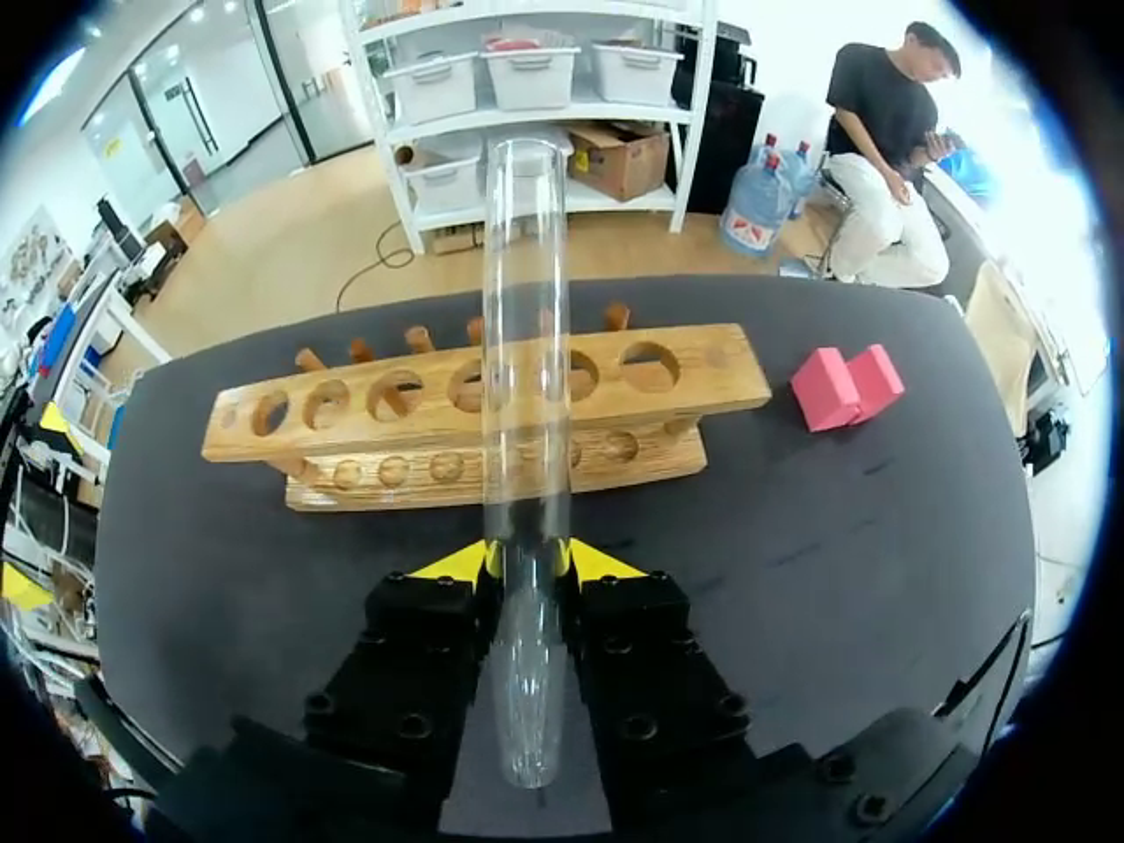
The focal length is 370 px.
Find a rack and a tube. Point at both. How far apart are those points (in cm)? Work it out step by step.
Rack: pixel (590, 106), depth: about 92.7 cm
Tube: pixel (524, 408), depth: about 9.5 cm
Offset in the image plane: about 102.7 cm
Depth offset = 92.7 - 9.5 = 83.2 cm
Total distance = sqrt(offset in the image plane^2 + depth offset^2) = sqrt(102.7^2 + 83.2^2) = 132.2 cm
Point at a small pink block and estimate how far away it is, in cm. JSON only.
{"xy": [826, 390], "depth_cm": 17.9}
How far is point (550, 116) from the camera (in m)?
0.959
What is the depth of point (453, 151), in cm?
117.5
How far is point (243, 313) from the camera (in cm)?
142.4
